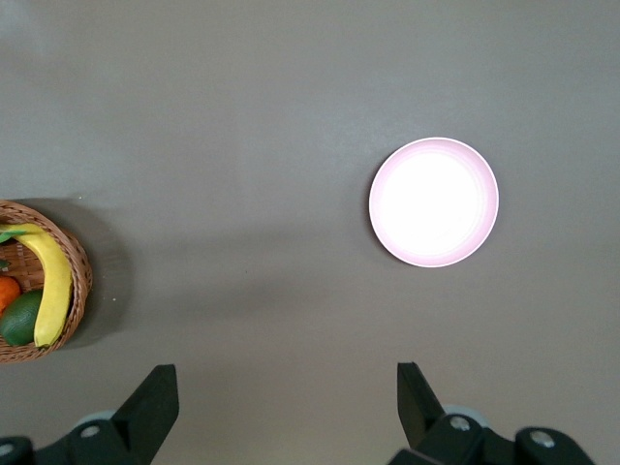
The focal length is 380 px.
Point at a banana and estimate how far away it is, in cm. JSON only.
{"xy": [53, 281], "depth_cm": 53.5}
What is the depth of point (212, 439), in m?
0.64
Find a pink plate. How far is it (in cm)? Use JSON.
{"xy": [434, 201], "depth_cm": 58.7}
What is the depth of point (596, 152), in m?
0.58
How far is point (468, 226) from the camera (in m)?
0.59
